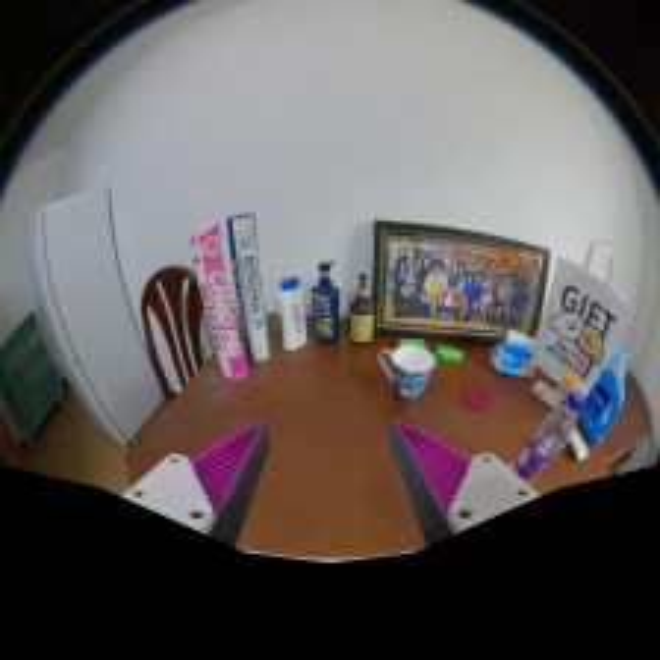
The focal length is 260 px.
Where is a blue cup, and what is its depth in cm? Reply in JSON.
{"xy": [416, 378], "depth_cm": 49.2}
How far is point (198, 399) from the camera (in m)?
0.555
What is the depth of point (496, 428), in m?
0.453
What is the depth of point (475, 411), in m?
0.507
